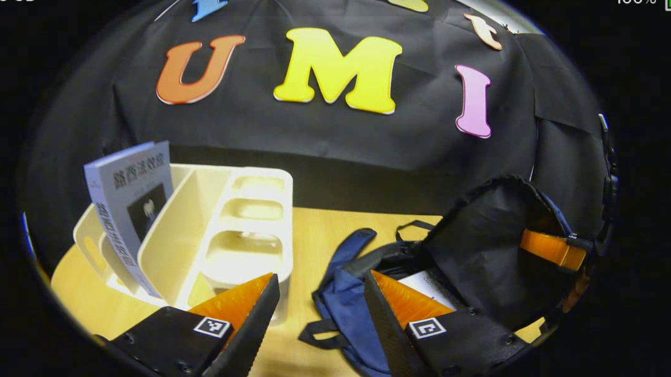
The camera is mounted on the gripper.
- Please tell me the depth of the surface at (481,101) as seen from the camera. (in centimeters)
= 45.3
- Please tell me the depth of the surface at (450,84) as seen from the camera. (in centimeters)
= 45.7
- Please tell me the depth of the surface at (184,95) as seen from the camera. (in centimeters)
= 39.9
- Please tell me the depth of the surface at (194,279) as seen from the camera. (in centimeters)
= 25.0
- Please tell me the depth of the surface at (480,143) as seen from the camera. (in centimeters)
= 51.8
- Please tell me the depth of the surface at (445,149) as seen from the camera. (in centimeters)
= 53.6
